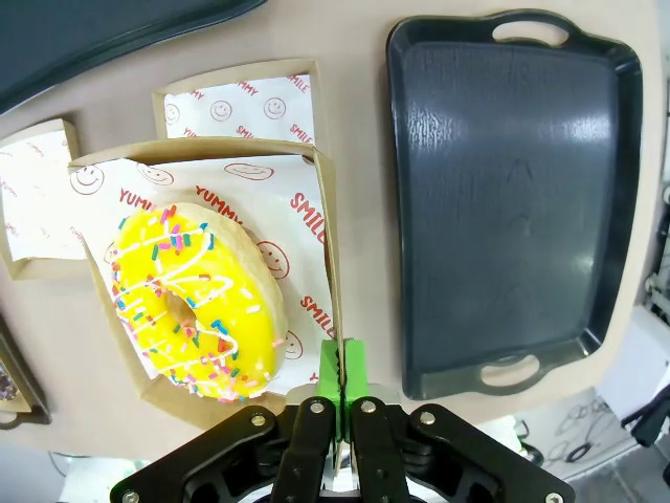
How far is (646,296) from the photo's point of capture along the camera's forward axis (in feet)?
4.919

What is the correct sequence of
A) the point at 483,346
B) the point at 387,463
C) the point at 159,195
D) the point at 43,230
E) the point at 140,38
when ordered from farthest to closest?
the point at 483,346
the point at 43,230
the point at 140,38
the point at 159,195
the point at 387,463

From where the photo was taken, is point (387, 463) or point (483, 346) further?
point (483, 346)

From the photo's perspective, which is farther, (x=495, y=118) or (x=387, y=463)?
(x=495, y=118)

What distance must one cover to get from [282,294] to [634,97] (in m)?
0.407

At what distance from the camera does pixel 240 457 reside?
0.087m

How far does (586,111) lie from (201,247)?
1.249 feet

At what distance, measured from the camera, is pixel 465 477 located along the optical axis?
0.266 feet

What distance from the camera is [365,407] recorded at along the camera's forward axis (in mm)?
101

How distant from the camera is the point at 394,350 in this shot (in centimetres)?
40.0

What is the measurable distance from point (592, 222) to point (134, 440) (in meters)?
0.653

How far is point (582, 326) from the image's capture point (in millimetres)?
429

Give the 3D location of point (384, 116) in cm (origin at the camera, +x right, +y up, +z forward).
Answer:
(3.7, 12.0, 30.2)

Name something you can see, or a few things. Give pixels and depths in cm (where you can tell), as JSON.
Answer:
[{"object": "cardboard box", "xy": [331, 241]}, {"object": "yellow donut", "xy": [194, 304], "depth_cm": 13.8}]

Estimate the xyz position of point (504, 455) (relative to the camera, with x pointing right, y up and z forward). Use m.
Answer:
(0.040, -0.048, 0.078)

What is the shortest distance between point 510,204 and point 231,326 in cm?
30.2

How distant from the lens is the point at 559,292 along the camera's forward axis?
397 mm

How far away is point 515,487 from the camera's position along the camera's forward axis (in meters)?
0.067
